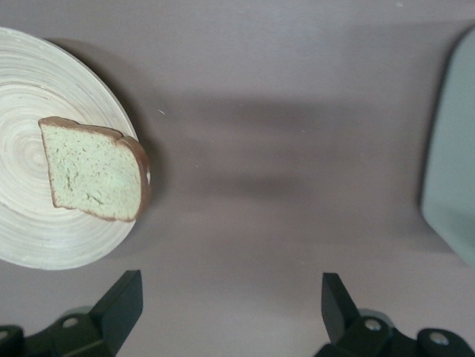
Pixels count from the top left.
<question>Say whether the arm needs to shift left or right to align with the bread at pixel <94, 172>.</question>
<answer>Looks like left.</answer>
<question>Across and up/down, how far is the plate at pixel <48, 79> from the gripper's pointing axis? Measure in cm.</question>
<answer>It's 22.5 cm left and 13.9 cm up.</answer>
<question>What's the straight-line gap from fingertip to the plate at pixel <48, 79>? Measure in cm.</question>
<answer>It's 33.5 cm.</answer>
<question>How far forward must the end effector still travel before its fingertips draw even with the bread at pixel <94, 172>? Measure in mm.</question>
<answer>Estimated 205 mm.</answer>
